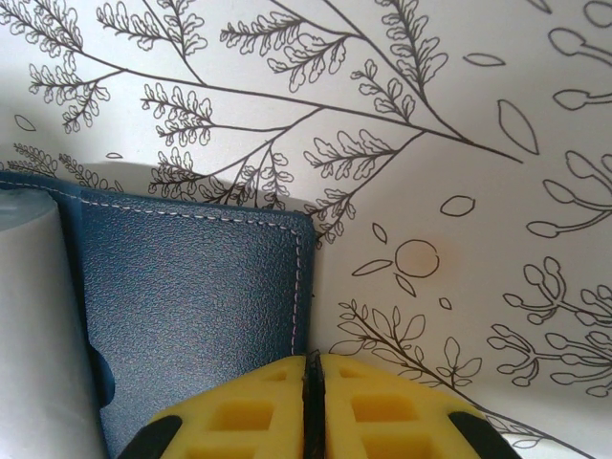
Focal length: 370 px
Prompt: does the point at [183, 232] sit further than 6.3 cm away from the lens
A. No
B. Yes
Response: B. Yes

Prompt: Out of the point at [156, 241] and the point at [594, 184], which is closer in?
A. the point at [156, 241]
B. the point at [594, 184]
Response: B. the point at [594, 184]

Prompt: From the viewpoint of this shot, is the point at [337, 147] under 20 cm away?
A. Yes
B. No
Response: A. Yes

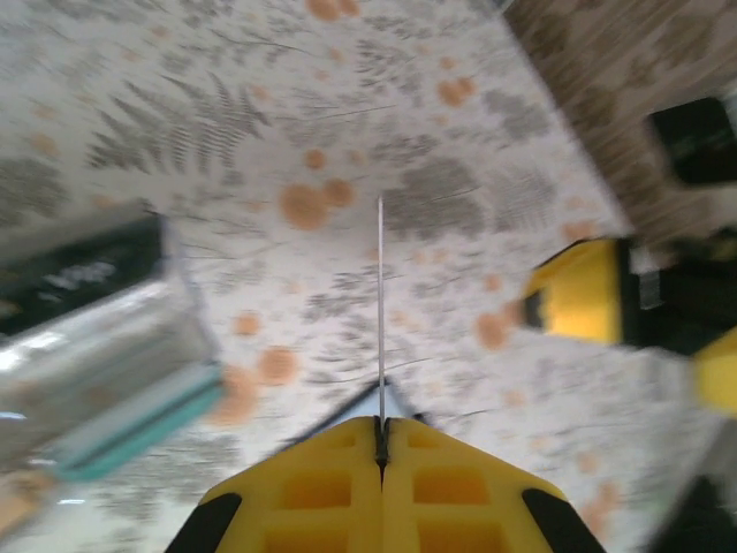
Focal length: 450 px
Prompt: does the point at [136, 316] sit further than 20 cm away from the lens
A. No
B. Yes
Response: B. Yes

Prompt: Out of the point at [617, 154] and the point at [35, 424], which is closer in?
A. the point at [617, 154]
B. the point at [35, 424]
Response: B. the point at [35, 424]

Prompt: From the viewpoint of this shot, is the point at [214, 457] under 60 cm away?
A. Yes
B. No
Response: A. Yes

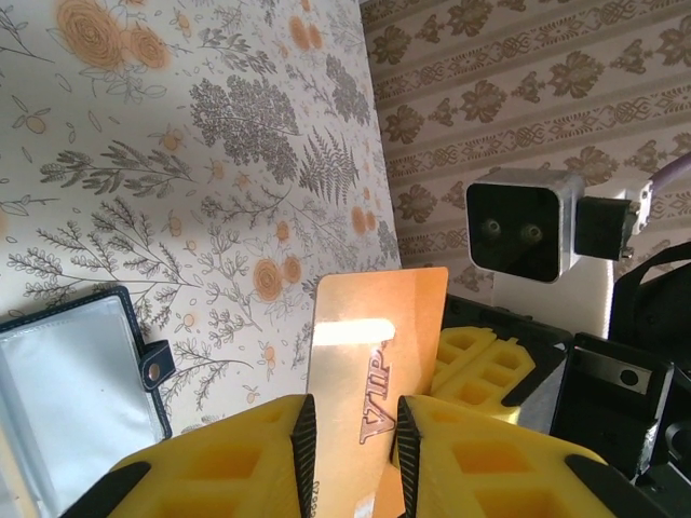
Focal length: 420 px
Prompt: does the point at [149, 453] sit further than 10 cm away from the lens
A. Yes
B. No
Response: B. No

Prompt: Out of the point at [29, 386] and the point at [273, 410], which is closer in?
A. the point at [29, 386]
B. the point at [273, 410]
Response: B. the point at [273, 410]

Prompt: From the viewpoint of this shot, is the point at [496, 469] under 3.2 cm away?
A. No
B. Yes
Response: A. No

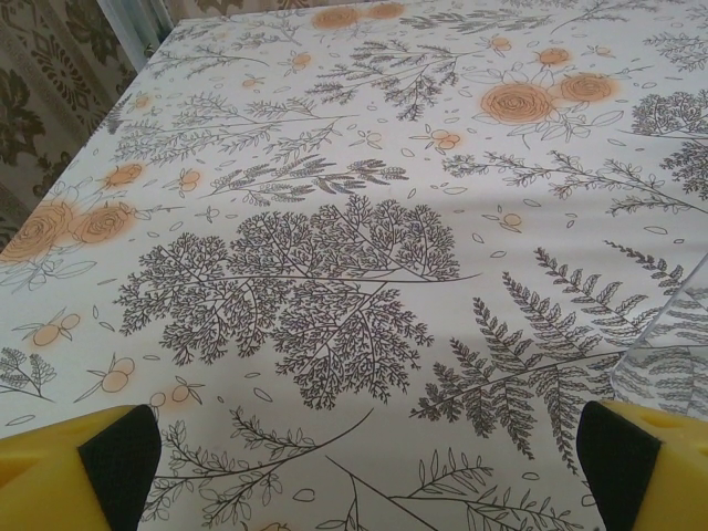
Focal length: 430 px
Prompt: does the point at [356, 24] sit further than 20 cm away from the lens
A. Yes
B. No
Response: A. Yes

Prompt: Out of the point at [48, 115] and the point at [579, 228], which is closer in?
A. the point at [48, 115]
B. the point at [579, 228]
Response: B. the point at [579, 228]

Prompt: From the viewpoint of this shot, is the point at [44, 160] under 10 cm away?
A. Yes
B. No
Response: B. No

